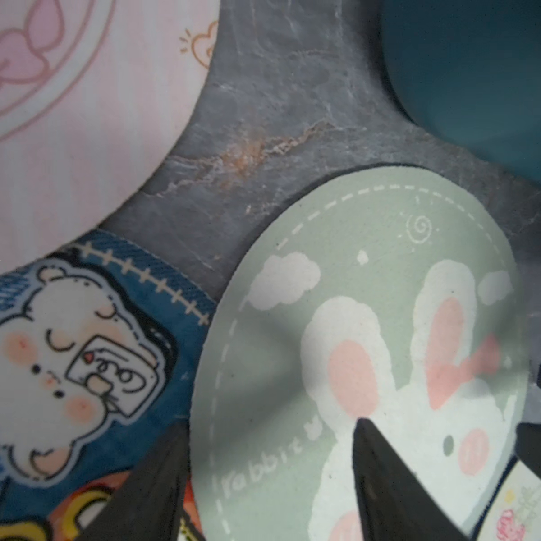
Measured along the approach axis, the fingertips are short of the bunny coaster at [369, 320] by 0.039 metres.
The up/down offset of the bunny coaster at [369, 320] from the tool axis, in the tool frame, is 0.013 metres up.
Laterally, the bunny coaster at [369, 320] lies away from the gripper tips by 0.044 metres to the right.
